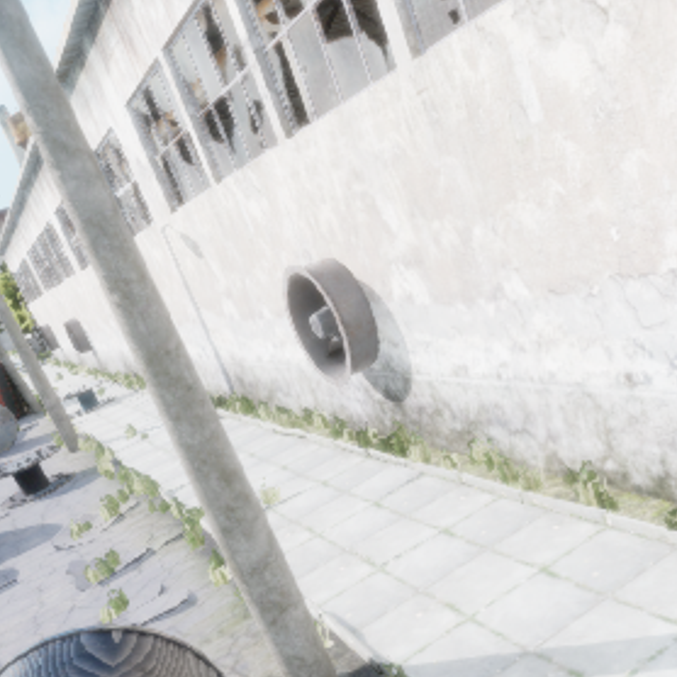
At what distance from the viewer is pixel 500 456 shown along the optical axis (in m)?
10.4

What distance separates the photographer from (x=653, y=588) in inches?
271

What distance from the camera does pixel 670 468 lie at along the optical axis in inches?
321

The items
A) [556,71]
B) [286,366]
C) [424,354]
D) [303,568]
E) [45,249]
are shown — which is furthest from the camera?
[45,249]

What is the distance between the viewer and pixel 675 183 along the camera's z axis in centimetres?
694

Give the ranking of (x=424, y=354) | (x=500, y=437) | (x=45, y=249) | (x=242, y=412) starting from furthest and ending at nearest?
(x=45, y=249) > (x=242, y=412) > (x=424, y=354) > (x=500, y=437)

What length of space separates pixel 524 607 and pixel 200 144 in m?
12.5

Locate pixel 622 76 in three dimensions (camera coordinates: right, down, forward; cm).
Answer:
(248, -220, 710)

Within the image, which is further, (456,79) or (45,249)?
(45,249)

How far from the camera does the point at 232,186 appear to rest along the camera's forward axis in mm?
16378

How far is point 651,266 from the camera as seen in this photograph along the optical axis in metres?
7.49

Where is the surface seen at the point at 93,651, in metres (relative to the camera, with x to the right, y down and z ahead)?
(-1.74, 2.24, 5.37)

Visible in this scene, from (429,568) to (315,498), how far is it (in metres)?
4.16

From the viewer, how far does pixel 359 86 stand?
4385cm

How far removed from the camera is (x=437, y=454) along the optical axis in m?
12.7

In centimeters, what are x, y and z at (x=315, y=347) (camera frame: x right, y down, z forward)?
(-39, 26, 1468)

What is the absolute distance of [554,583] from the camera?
7.60m

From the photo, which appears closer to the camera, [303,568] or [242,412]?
[303,568]

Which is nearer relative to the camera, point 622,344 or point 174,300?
point 622,344

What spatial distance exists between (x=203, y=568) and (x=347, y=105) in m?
6.95

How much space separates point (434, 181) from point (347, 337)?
3.44 m

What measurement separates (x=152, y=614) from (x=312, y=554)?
2.36m

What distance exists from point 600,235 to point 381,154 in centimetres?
395
